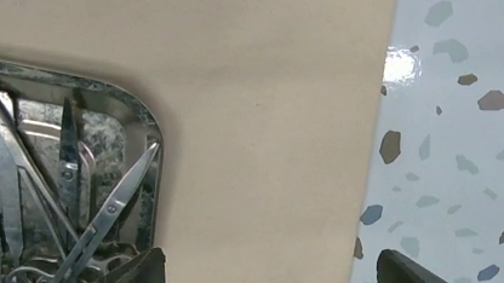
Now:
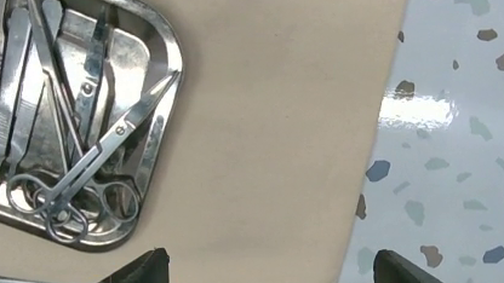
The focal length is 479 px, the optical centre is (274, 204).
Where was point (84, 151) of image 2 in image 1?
[78, 233]
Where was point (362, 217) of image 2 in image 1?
[360, 257]
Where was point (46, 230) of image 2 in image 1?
out of view
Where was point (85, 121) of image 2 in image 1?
[72, 205]
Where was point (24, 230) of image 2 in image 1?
out of view
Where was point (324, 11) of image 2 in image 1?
[304, 76]
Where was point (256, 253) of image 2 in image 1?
out of view
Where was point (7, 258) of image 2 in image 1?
out of view
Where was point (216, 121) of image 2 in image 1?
[207, 191]
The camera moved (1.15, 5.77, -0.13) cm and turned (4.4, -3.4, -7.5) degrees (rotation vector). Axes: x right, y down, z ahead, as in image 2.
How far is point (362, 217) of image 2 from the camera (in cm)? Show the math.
Match in image 1: (360, 257)
Lens distortion: small
Corrected for the turn = (360, 257) rotated by (-4.4, 3.4, 7.5) degrees = (381, 308)
Shift in y = 308 − 217 = 91 px
Pixels from centre = 308 − 204 = 104 px
Depth = (focal length × move down − pixels from centre × move ahead) ÷ shift = (479 × 5.77 − 104 × (-0.13)) ÷ 91 = (2763.83 − (-13.52)) ÷ 91 = 2777.35 ÷ 91 = 30.5 cm
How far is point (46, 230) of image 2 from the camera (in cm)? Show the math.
Match in image 1: out of view, so can't triangulate
Depth ≈ 30.7 cm
